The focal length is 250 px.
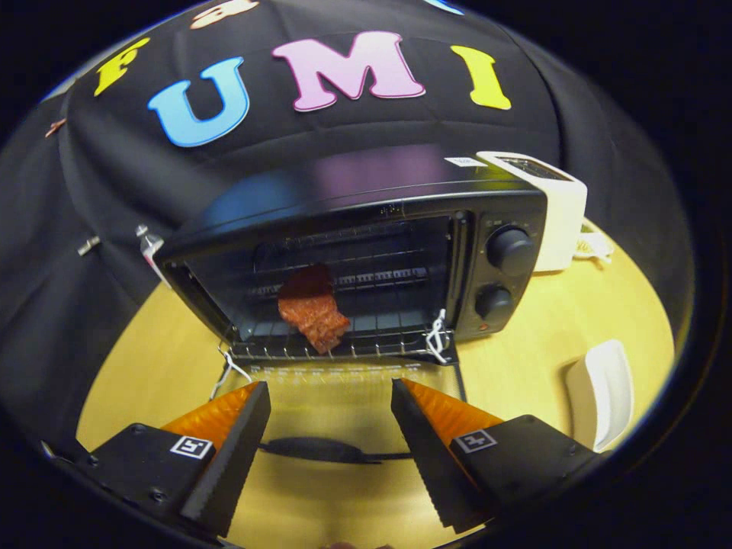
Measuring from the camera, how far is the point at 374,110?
52.1 centimetres

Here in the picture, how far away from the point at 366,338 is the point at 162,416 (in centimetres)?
32.7

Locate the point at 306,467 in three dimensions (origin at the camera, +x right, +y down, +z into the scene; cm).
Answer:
(-4.7, 21.2, 16.4)

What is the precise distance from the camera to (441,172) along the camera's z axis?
178mm

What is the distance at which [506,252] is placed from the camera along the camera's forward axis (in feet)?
0.52

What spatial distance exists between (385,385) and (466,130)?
74.5 centimetres

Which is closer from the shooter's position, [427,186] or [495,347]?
[427,186]

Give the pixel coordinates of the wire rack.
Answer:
[357,335]

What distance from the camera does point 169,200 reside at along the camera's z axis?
563mm

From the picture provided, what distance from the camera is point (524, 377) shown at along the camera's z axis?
0.20 metres

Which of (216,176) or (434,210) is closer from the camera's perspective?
(434,210)

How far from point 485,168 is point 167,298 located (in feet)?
2.16

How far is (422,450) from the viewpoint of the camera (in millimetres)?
81

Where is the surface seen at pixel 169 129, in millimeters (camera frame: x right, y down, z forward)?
(-536, -507, 427)

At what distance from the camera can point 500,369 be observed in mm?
221

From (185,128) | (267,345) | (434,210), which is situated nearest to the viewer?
(434,210)

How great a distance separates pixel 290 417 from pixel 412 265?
0.26m

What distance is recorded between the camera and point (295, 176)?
0.812ft
